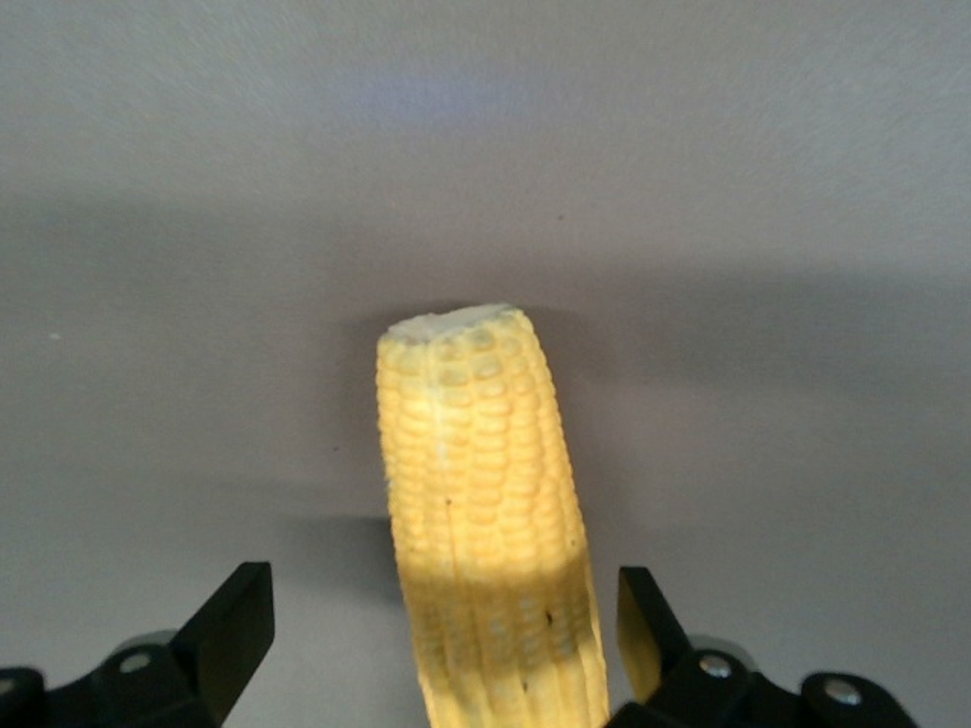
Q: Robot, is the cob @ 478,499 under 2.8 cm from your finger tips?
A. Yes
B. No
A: B
